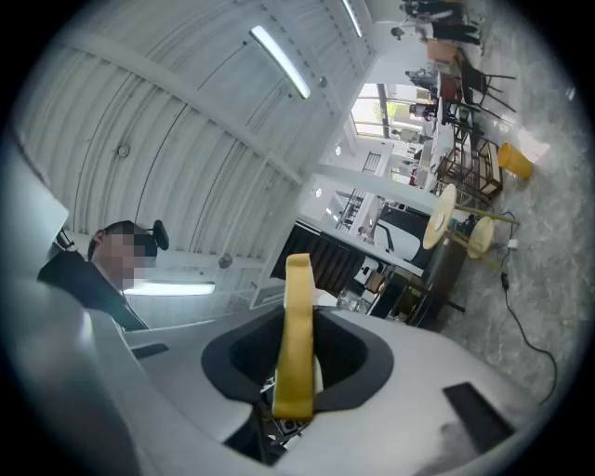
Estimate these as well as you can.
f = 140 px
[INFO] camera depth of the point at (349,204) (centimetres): 785.8
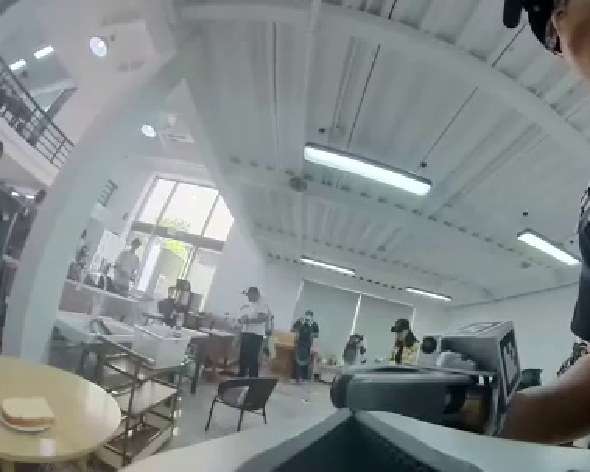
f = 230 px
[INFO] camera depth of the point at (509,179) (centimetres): 163.1
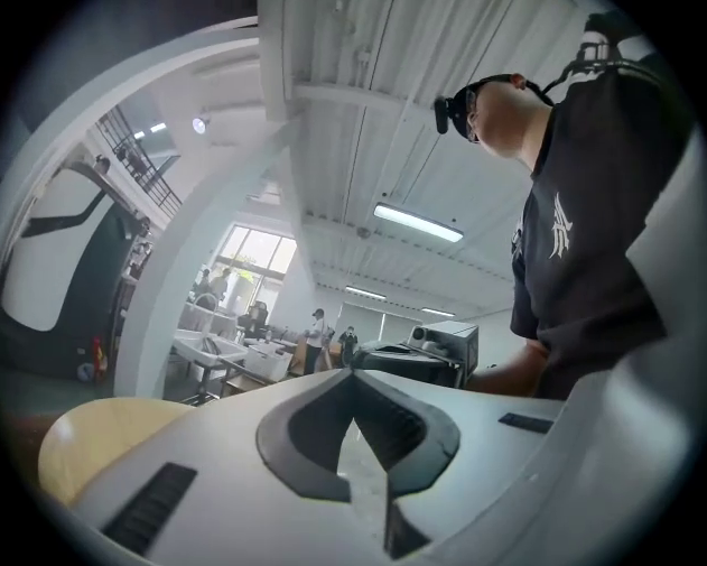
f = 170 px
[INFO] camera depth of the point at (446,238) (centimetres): 185.3
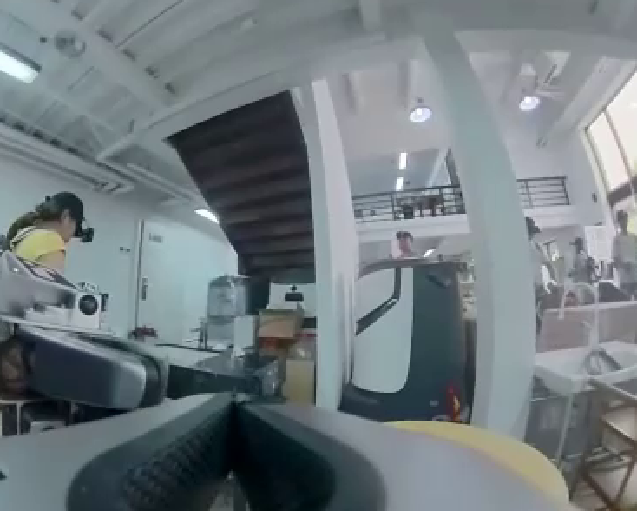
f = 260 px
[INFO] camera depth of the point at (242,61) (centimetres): 156.8
